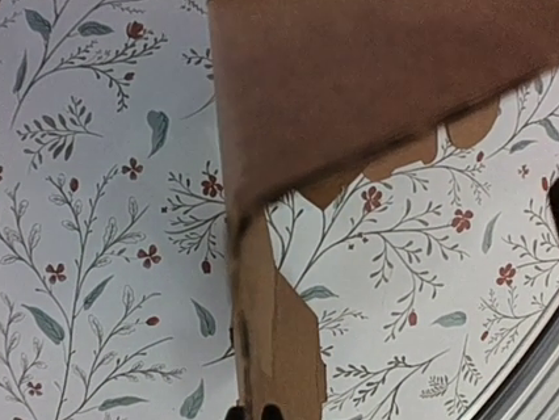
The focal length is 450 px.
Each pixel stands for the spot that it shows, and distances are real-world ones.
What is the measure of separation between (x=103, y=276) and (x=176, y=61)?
0.142 meters

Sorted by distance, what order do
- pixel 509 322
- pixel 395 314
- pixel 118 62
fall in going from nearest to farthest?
pixel 118 62 < pixel 395 314 < pixel 509 322

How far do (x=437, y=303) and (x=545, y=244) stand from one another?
4.35 inches

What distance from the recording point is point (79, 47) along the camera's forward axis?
0.249 meters

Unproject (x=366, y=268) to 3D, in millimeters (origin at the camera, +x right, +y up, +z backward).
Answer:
(58, -39, -293)

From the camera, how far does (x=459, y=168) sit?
0.987 ft

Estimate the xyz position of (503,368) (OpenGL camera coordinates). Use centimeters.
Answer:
(18.5, -13.0, -32.3)

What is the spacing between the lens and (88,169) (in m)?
0.256

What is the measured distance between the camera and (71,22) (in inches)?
9.69

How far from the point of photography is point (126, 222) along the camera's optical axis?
0.862 ft

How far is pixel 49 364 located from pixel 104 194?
0.122m

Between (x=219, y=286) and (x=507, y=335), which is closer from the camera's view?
(x=219, y=286)

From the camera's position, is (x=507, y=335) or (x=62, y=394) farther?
(x=507, y=335)

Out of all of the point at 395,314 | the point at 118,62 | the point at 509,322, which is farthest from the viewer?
the point at 509,322

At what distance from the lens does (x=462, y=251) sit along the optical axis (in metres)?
0.306

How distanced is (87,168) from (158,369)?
137 mm

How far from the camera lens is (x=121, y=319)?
0.874 ft

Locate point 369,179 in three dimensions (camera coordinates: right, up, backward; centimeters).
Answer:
(5.9, 2.0, -28.9)

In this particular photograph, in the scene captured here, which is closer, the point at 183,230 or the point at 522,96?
the point at 183,230

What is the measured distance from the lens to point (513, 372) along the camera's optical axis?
1.074 feet

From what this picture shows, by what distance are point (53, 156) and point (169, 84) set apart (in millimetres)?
86

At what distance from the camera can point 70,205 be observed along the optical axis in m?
0.256

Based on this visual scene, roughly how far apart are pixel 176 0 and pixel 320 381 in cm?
27.1
